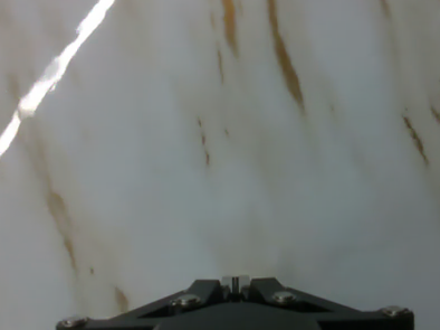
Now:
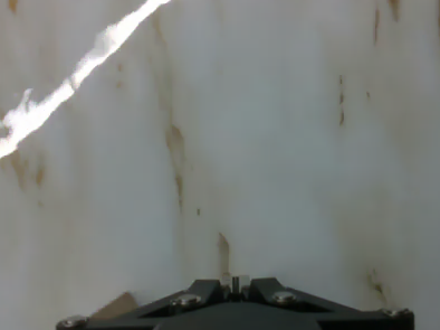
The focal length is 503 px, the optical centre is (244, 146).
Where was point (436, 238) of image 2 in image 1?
[310, 256]
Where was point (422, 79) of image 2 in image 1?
[271, 108]
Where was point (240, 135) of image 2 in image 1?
[116, 191]
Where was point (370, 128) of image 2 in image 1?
[232, 162]
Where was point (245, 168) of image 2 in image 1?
[126, 221]
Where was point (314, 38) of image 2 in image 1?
[166, 87]
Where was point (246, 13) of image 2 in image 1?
[100, 74]
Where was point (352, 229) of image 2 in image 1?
[234, 262]
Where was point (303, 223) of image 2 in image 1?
[188, 264]
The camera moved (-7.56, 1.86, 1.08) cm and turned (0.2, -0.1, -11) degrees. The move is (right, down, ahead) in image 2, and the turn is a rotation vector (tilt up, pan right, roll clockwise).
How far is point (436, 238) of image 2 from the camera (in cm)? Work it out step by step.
Same point in image 1: (310, 256)
Lens distortion: small
Without the rotation = (310, 256) rotated by (-0.2, 0.1, 11) degrees = (289, 269)
Parallax in x = 289 − 436 = -147 px
Pixels from centre = 289 − 244 = 45 px
Depth = (focal length × move right − pixels from centre × move ahead) ÷ parallax = (503 × (-7.56) − 45 × 1.08) ÷ (-147) = (-3802.68 − 48.6) ÷ (-147) = -3851.28 ÷ (-147) = 26.2 cm
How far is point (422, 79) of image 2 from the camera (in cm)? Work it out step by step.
Same point in image 1: (271, 108)
Lens distortion: small
Without the rotation = (271, 108) rotated by (-0.2, 0.1, 11) degrees = (278, 116)
Parallax in x = 278 − 422 = -144 px
Pixels from centre = 278 − 244 = 34 px
Depth = (focal length × move right − pixels from centre × move ahead) ÷ parallax = (503 × (-7.56) − 34 × 1.08) ÷ (-144) = (-3802.68 − 36.72) ÷ (-144) = -3839.4 ÷ (-144) = 26.7 cm
